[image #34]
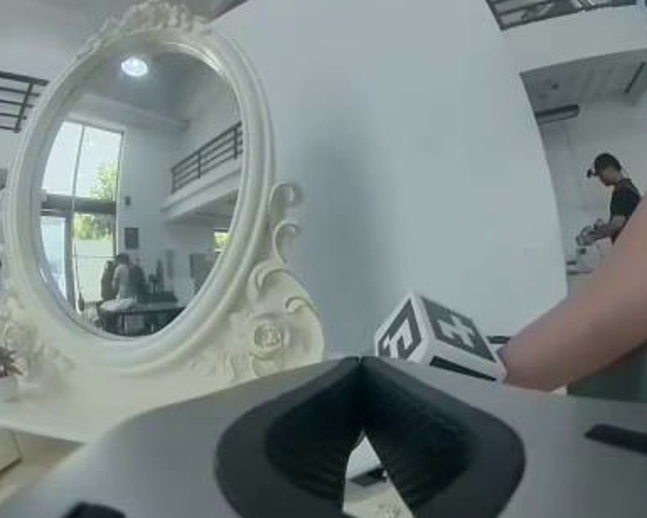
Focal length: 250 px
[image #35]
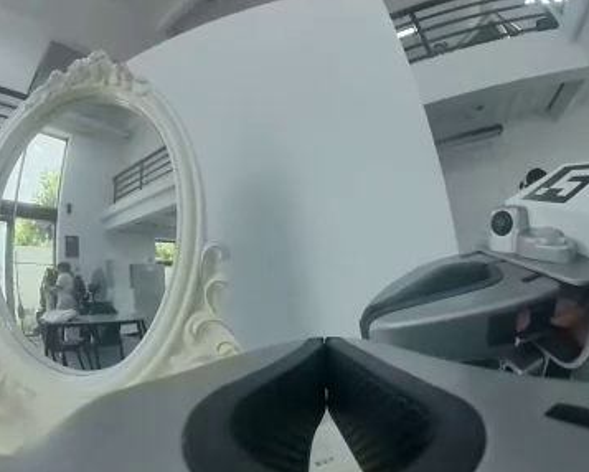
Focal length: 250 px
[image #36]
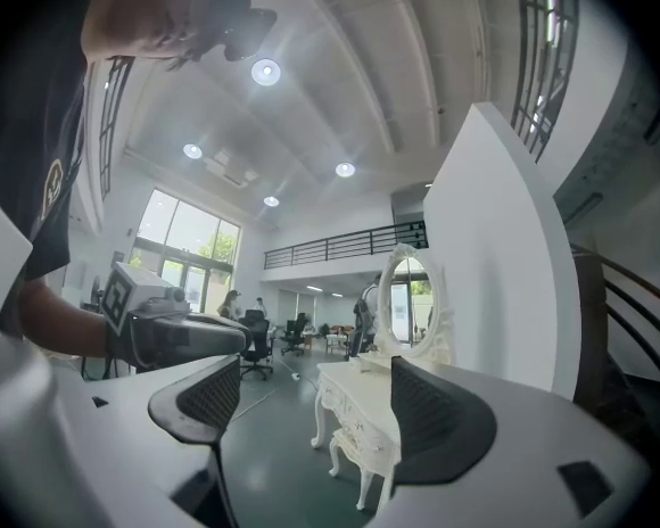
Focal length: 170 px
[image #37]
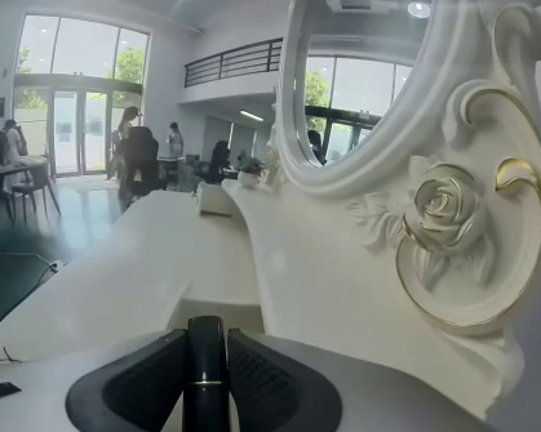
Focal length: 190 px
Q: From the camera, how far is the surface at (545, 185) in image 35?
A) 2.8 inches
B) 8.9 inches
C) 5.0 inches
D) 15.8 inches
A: C)
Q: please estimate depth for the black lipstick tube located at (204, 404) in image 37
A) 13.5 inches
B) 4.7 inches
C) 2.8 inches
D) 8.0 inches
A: C)
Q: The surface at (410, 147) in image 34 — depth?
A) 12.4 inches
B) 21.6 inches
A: B)
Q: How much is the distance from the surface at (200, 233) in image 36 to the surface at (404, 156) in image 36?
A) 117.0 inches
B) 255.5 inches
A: B)
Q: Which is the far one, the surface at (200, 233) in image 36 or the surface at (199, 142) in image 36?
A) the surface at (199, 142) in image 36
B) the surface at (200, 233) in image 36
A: B)
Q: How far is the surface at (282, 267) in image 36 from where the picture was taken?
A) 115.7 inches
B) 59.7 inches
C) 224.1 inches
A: C)
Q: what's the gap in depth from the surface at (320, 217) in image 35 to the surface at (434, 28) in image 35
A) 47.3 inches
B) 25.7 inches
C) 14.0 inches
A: A)
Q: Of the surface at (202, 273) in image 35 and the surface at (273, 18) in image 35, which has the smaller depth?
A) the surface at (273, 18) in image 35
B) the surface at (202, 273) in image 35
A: B)
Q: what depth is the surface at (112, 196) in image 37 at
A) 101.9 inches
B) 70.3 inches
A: A)
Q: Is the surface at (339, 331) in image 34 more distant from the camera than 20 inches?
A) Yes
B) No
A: A)
